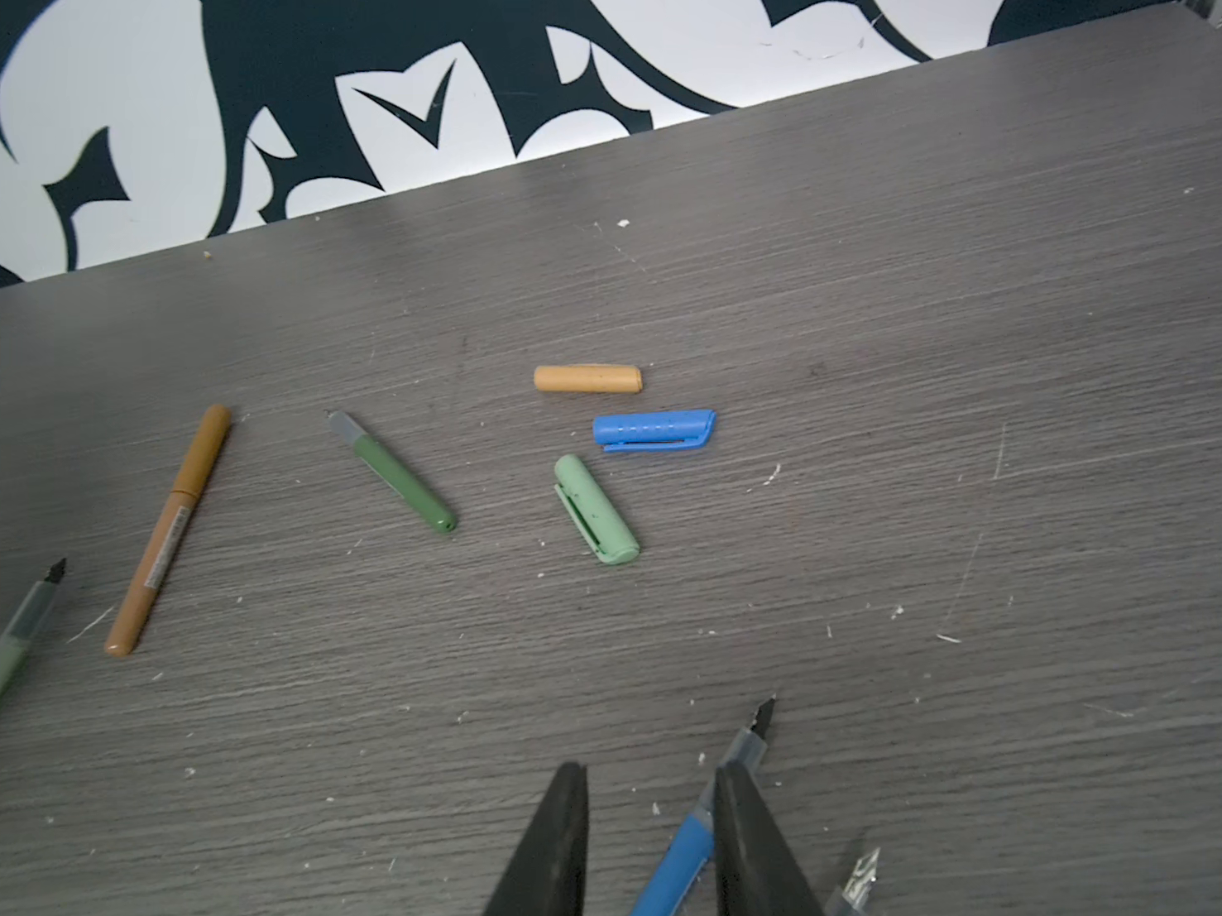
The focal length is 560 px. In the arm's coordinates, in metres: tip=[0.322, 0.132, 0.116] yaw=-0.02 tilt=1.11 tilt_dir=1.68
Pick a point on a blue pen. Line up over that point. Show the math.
Blue pen: at (653, 911)
Spot straight below the gripper: (729, 843)
Gap right in the image ≈ -0.023 m
Gap up in the image ≈ -0.016 m
Image right, in the arm's axes = (cos(yaw), sin(yaw)) = (cos(-0.02), sin(-0.02)) = (1.000, -0.020)
Image up, in the arm's axes = (-sin(yaw), cos(yaw)) = (0.020, 1.000)
Move = gap right * image right + gap up * image up = -0.023 * (1.000, -0.020) + (-0.016) * (0.020, 1.000) = (-0.023, -0.016) m
New position = tip + move = (0.322, 0.132) + (-0.023, -0.016) = (0.299, 0.116) m
Distance to move = sqrt((-0.023)^2 + (-0.016)^2) = 0.028 m
Lined up before moving (within 0.02 m)? 0.028 >= 0.02, so no
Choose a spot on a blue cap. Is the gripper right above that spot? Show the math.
Blue cap: at (681, 429)
Spot straight below the gripper: (729, 843)
Gap right in the image ≈ -0.008 m
Gap up in the image ≈ 0.153 m
Image right, in the arm's axes = (cos(yaw), sin(yaw)) = (cos(-0.02), sin(-0.02)) = (1.000, -0.020)
Image up, in the arm's axes = (-sin(yaw), cos(yaw)) = (0.020, 1.000)
Move = gap right * image right + gap up * image up = -0.008 * (1.000, -0.020) + 0.153 * (0.020, 1.000) = (-0.005, 0.153) m
New position = tip + move = (0.322, 0.132) + (-0.005, 0.153) = (0.317, 0.285) m
Distance to move = sqrt((-0.005)^2 + 0.153^2) = 0.153 m
Lined up (within 0.02 m)? 0.153 >= 0.02, so no
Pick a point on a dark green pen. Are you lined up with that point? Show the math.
Dark green pen: at (394, 473)
Spot straight below the gripper: (729, 843)
Gap right in the image ≈ -0.154 m
Gap up in the image ≈ 0.151 m
Image right, in the arm's axes = (cos(yaw), sin(yaw)) = (cos(-0.02), sin(-0.02)) = (1.000, -0.020)
Image up, in the arm's axes = (-sin(yaw), cos(yaw)) = (0.020, 1.000)
Move = gap right * image right + gap up * image up = -0.154 * (1.000, -0.020) + 0.151 * (0.020, 1.000) = (-0.151, 0.154) m
New position = tip + move = (0.322, 0.132) + (-0.151, 0.154) = (0.171, 0.286) m
Distance to move = sqrt((-0.151)^2 + 0.154^2) = 0.216 m
Lined up (within 0.02 m)? 0.216 >= 0.02, so no
